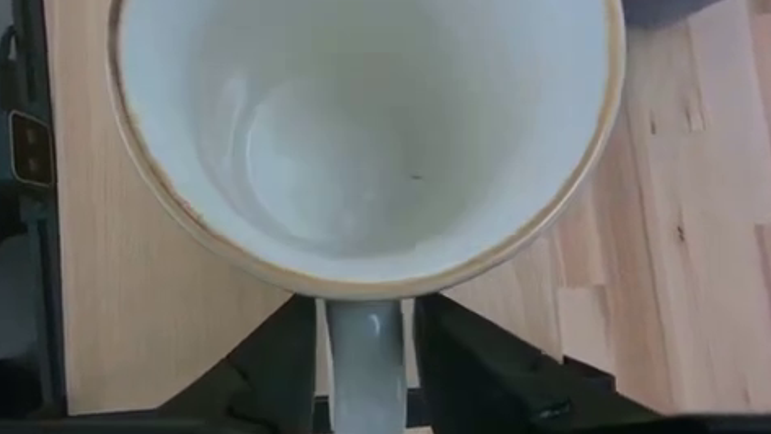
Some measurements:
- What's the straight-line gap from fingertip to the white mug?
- Roughly 53 millimetres.
